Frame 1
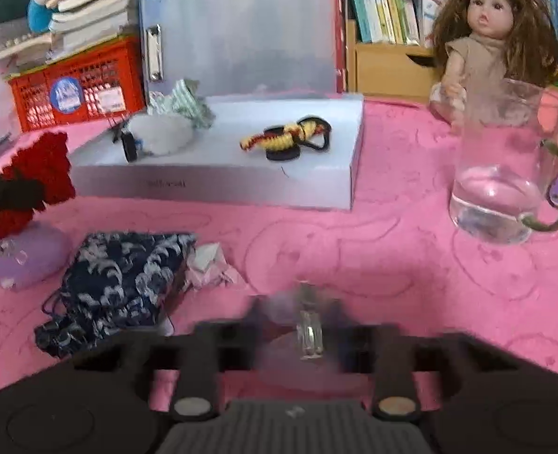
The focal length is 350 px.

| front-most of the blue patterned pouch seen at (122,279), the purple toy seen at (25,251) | The blue patterned pouch |
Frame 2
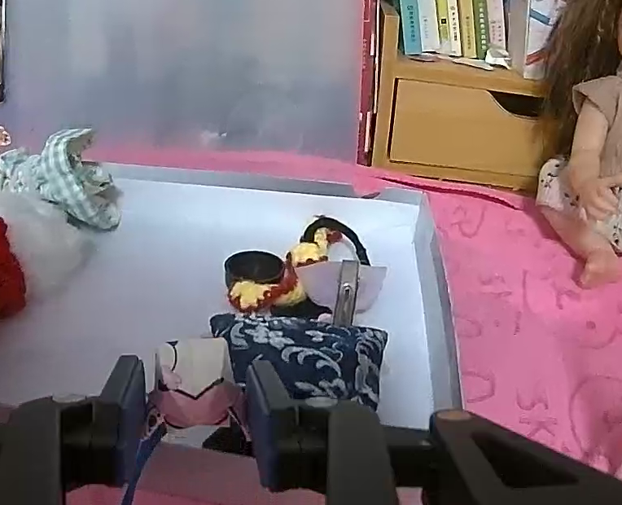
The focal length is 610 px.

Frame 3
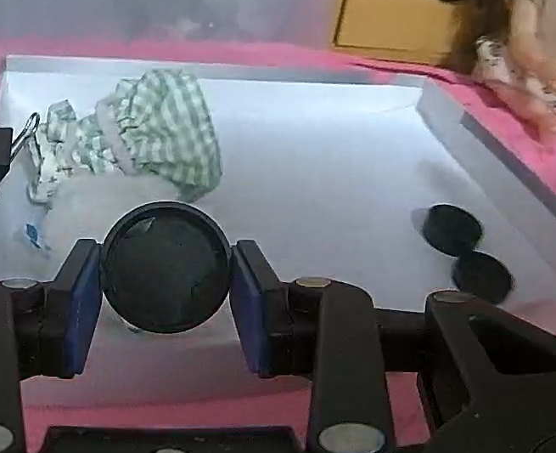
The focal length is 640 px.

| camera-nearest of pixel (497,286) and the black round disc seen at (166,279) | The black round disc seen at (166,279) |
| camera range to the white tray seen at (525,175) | 36.2 centimetres |
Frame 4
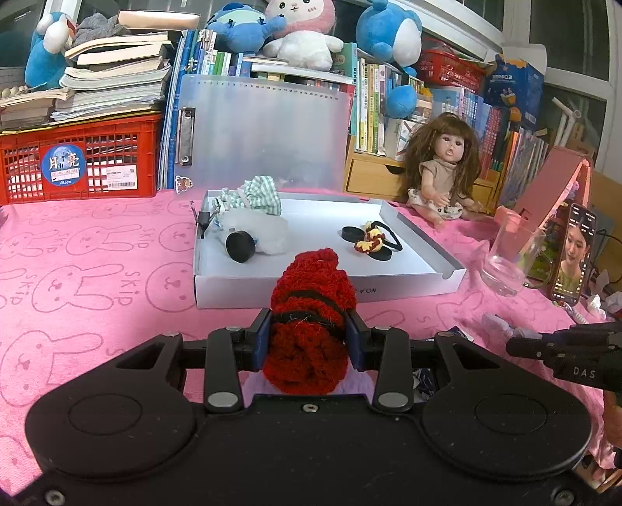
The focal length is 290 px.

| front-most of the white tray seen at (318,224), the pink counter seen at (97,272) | The pink counter |
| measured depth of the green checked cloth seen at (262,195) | 36.8 centimetres |
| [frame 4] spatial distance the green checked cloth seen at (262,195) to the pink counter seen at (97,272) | 22.3 centimetres |
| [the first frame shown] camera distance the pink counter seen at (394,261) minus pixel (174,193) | -7.5 centimetres |
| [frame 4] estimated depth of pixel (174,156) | 42.6 centimetres |
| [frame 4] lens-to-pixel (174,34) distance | 36.2 centimetres |
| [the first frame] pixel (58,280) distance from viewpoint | 21.1 centimetres |
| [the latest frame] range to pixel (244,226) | 31.9 centimetres |
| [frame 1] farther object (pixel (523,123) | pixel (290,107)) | Pixel (290,107) |
